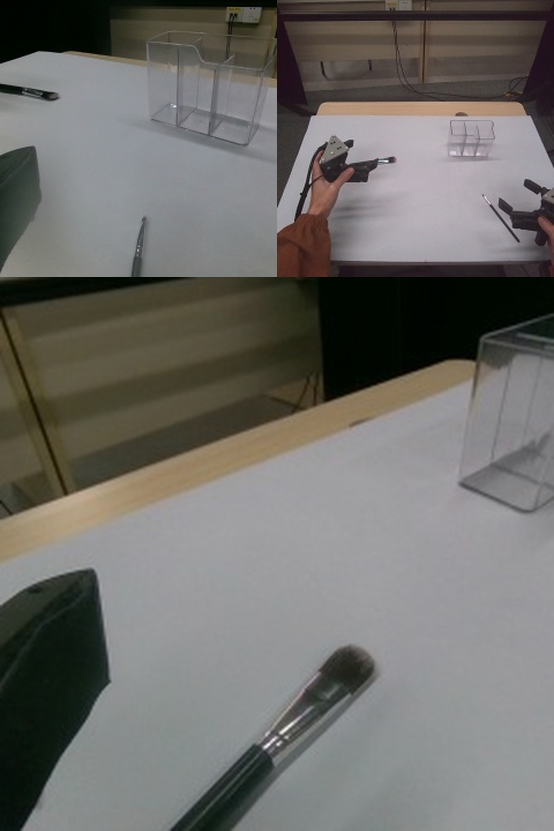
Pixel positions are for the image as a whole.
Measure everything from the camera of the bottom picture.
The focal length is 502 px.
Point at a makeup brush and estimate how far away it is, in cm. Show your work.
Location: (292, 732)
Edge pixels: (263, 735), (292, 762)
Span in pixels = sqrt((292 - 263)^2 + (762 - 735)^2) = 40 px
True span ≈ 1.5 cm
Distance = focal length * true span / span in pixels = 502 * 1.5 / 40 = 18.8 cm
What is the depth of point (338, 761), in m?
0.190
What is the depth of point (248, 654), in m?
0.234
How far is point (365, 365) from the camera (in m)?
1.240
